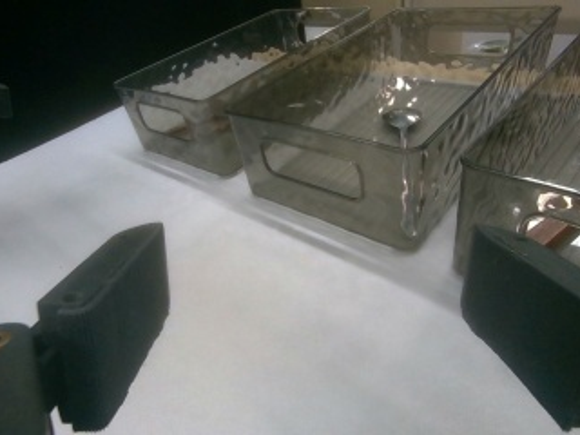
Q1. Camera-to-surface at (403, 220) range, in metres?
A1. 0.237

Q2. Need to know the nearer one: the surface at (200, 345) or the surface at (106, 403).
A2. surface at (106, 403)

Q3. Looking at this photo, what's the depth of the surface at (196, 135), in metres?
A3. 0.347

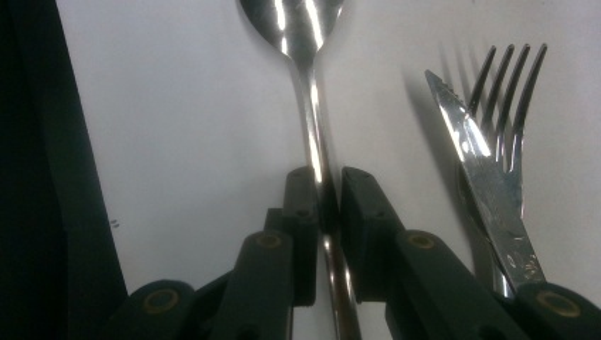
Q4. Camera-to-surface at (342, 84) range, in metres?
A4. 0.110

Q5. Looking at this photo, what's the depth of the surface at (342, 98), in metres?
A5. 0.110

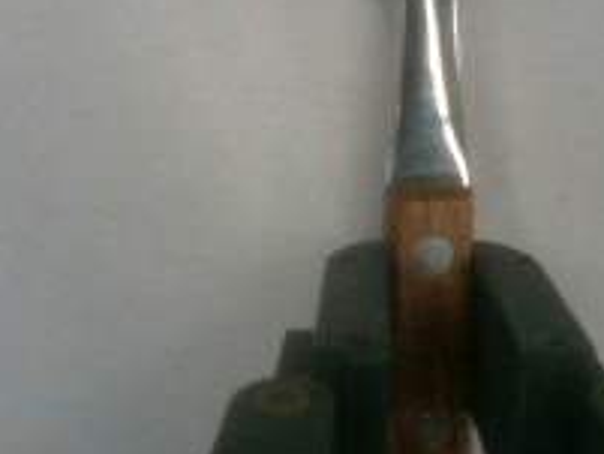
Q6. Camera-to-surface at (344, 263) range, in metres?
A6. 0.093

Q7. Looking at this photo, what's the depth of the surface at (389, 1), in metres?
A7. 0.118

